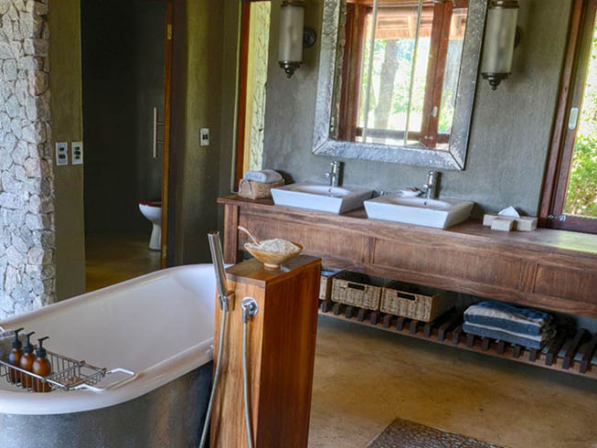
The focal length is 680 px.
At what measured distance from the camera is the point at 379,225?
162 inches

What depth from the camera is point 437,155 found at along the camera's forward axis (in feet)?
14.5

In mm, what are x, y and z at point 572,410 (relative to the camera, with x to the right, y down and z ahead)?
(1409, 982, 3730)

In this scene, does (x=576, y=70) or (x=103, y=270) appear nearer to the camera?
(x=576, y=70)

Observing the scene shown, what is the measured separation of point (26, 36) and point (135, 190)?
3.40m

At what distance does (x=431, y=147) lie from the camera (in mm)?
4447

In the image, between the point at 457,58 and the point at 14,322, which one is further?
the point at 457,58

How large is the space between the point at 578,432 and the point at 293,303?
1874 mm

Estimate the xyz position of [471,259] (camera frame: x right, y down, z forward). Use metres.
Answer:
(0.93, 0.20, 3.91)

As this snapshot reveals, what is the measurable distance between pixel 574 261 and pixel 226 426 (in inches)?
84.7

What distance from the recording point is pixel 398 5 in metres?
4.43

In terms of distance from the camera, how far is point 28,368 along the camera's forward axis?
2.14 m

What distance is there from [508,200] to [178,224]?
2303 millimetres

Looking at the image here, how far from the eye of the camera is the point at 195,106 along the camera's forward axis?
495 centimetres

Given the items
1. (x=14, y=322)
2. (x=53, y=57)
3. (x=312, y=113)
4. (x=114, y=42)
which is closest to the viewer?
(x=14, y=322)

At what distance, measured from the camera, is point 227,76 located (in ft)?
16.7

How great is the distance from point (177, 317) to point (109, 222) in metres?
3.99

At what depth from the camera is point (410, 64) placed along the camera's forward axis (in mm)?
4440

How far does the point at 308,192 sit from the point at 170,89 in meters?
1.34

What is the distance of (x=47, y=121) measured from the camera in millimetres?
3642

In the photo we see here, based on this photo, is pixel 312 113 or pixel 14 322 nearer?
pixel 14 322

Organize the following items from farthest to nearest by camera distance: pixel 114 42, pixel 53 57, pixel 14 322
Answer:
1. pixel 114 42
2. pixel 53 57
3. pixel 14 322

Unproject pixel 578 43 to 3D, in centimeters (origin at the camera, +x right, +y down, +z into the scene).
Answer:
(150, -98, 403)
